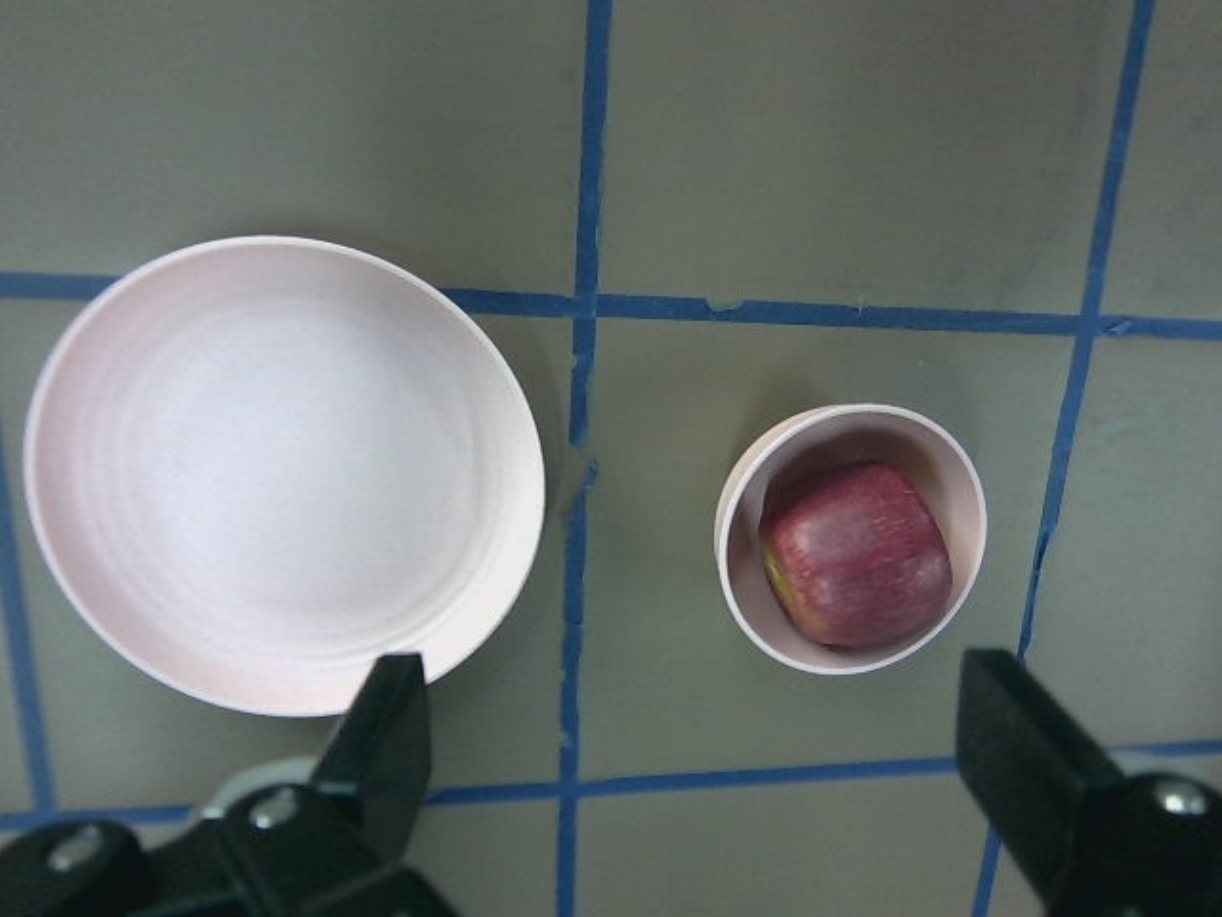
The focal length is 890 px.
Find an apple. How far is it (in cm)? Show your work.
Position in the image: (854, 549)
Edge pixels: (826, 470), (882, 640)
Size in the image = sqrt((882 - 826)^2 + (640 - 470)^2) = 179 px
Actual size: about 7.6 cm
Depth = focal length * actual size / size in the image = 890 * 7.6 / 179 = 37.8 cm
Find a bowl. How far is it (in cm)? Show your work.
Position in the image: (892, 444)
Edge pixels: (850, 405), (850, 673)
Size in the image = 673 - 405 = 268 px
Actual size: about 11.7 cm
Depth = focal length * actual size / size in the image = 890 * 11.7 / 268 = 38.9 cm
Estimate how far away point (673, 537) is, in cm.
42.2
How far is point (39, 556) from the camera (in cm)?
37.5
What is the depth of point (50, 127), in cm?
33.5
